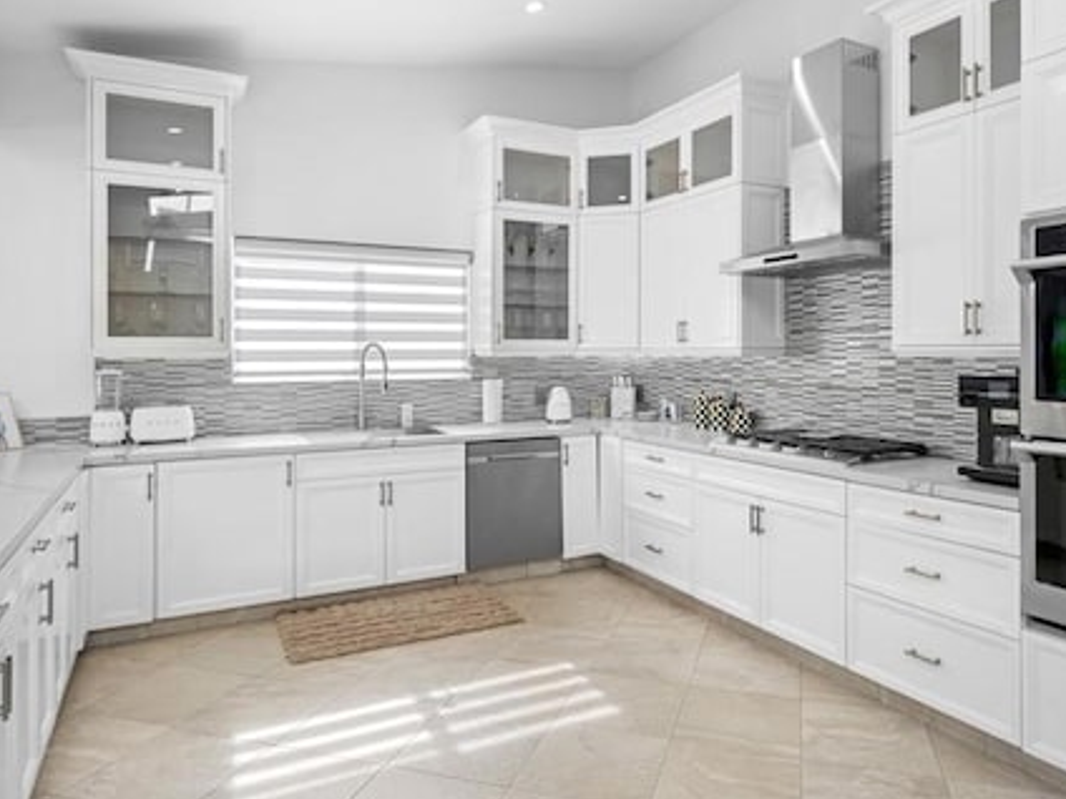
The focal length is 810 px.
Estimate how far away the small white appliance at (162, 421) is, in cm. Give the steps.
Endpoints: (128, 425), (196, 422)
Physical span ≈ 33.6 cm
Apparent span = √((196 - 128)² + (425 - 422)²) = 68 px
Distance from the camera = focal length · physical span / apparent span = 810 · 33.6 / 68 = 400.2 cm
